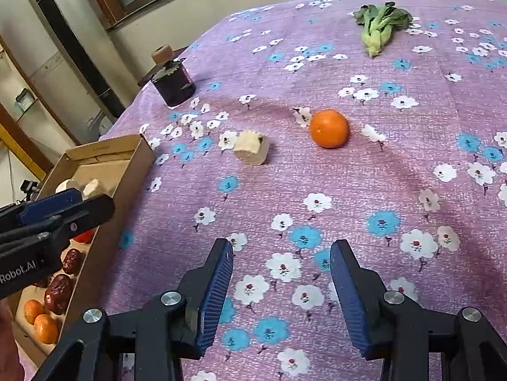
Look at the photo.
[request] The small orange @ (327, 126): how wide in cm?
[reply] 3.4cm
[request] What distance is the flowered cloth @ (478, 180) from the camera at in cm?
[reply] 17.3cm
